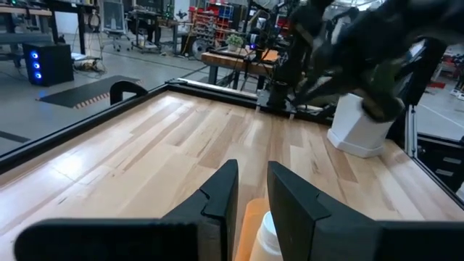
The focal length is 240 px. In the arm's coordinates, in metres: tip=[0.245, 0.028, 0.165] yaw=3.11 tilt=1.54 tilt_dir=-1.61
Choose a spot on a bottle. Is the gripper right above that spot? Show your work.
Bottle: at (268, 235)
Spot straight below the gripper: below the image
Error right in the image ≈ 0.039 m
Error up in the image ≈ 0.072 m
Image right, in the arm's axes = (cos(yaw), sin(yaw)) = (cos(3.11), sin(3.11)) = (-1.000, 0.032)
Image up, in the arm's axes = (-sin(yaw), cos(yaw)) = (-0.032, -1.000)
Move = error right * image right + error up * image up = 0.039 * (-1.000, 0.032) + 0.072 * (-0.032, -1.000) = (-0.041, -0.071) m
New position = tip + move = (0.245, 0.028) + (-0.041, -0.071) = (0.204, -0.043) m
Length of the move = sqrt((-0.041)^2 + (-0.071)^2) = 0.082 m
Lined up (within 0.02 m)? 0.082 >= 0.02, so no
